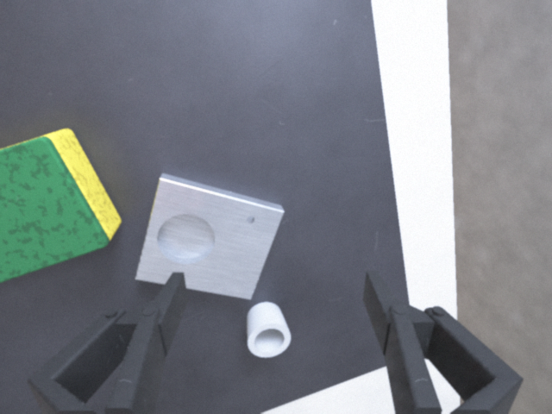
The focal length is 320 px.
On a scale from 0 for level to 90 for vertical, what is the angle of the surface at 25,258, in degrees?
0
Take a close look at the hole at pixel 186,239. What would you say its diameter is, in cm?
3.6
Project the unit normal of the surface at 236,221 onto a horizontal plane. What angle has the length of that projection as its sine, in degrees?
0
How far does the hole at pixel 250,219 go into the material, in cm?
0.5
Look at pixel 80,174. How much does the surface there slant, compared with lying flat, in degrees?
89
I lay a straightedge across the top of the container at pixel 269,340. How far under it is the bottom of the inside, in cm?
2.1
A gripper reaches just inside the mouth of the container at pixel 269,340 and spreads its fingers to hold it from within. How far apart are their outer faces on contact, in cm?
2.2
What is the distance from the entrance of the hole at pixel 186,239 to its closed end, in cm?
0.7
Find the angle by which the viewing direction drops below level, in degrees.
66
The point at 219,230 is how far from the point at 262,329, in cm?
7.8
